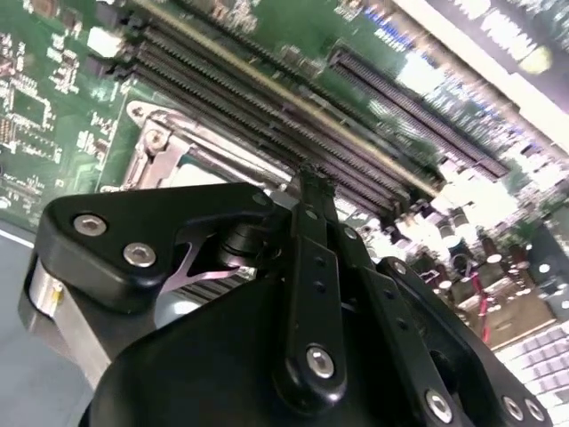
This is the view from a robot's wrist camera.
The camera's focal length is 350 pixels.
### I'd like the distance from the camera to the spot at pixel (188, 319).
6.7 cm

### Quick one: depth of the spot at pixel (74, 124)?
16.5 cm

### What's the z-distance of the spot at pixel (29, 76) from the camera?
15.2 cm

### Is the spot at pixel (460, 301) or the spot at pixel (348, 103) the nearer one?
the spot at pixel (348, 103)

### Between the spot at pixel (348, 103) and the spot at pixel (29, 76), what's the distance?
13.9 cm

### Pick the nearer of the spot at pixel (212, 178) and the spot at pixel (20, 210).
the spot at pixel (212, 178)

